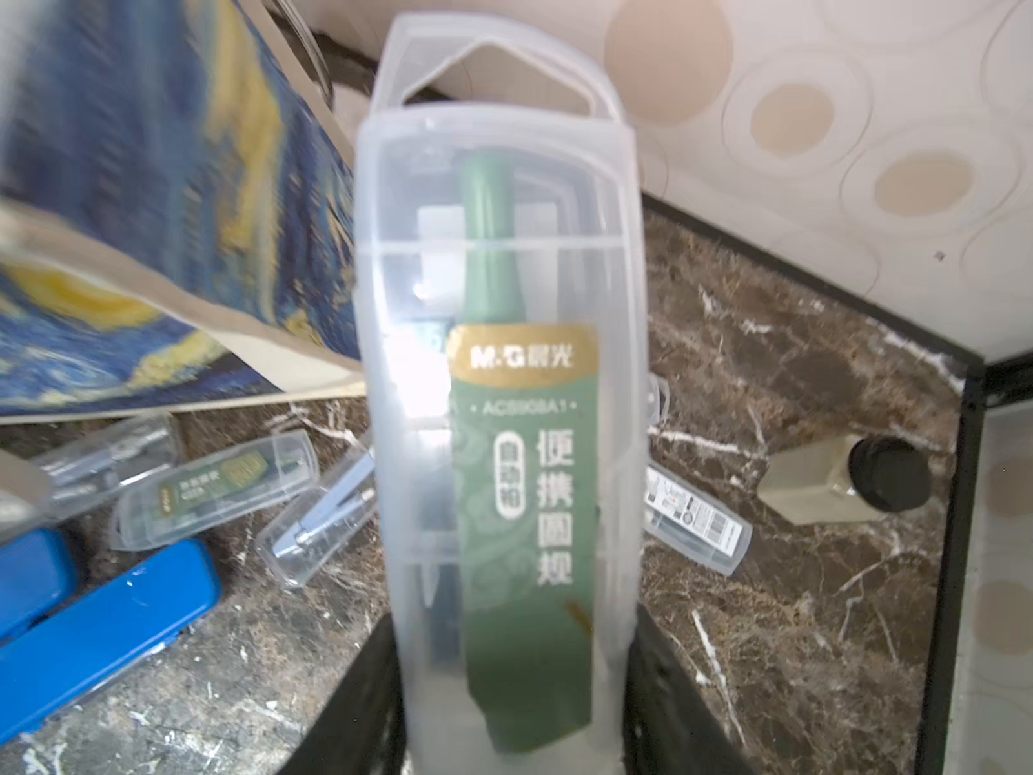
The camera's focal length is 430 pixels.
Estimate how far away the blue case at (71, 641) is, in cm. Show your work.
Physical span ≈ 5.0 cm
Endpoints: (55, 615), (98, 685)
Apparent span = sqrt((98 - 55)^2 + (685 - 615)^2) = 82 px
Depth = focal length * physical span / apparent span = 430 * 5.0 / 82 = 26.2 cm
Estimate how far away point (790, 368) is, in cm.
39.0
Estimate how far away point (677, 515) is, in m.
0.325
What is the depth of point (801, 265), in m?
0.437
